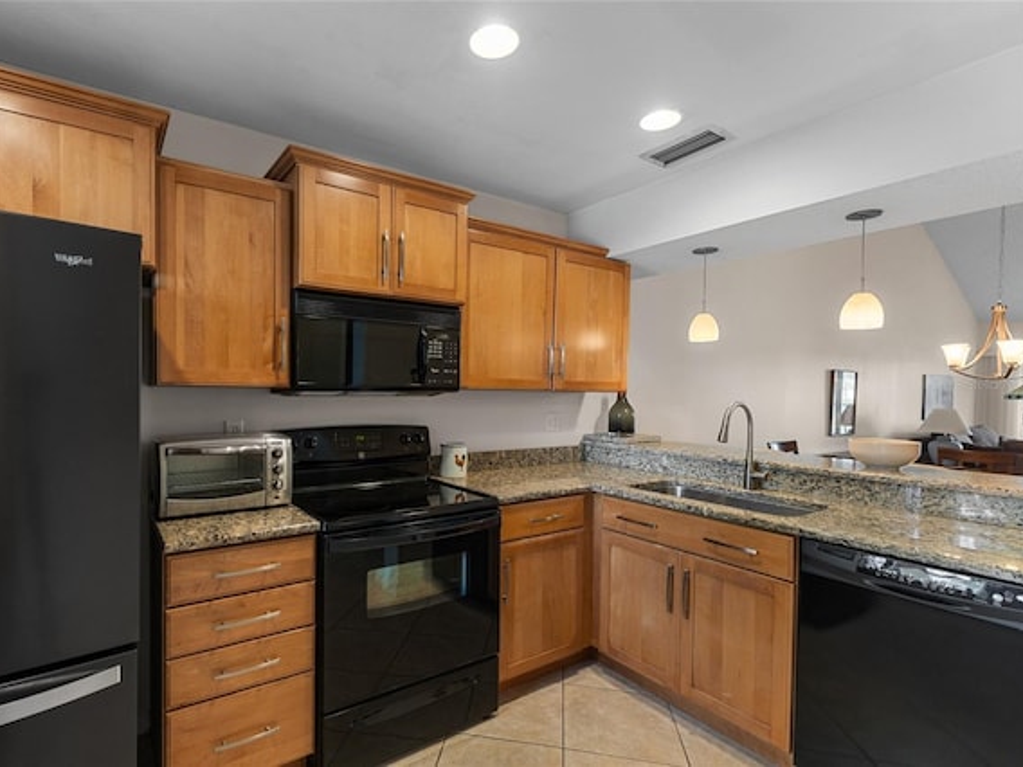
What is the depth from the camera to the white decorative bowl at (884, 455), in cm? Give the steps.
Edges: (847, 450), (920, 455)
True size across the line of sight: about 31.6 cm
Size in the image = sqrt((920 - 847)^2 + (455 - 450)^2) = 73 px
Focal length: about 540 px
Depth = focal length * true size / size in the image = 540 * 31.6 / 73 = 233.8 cm
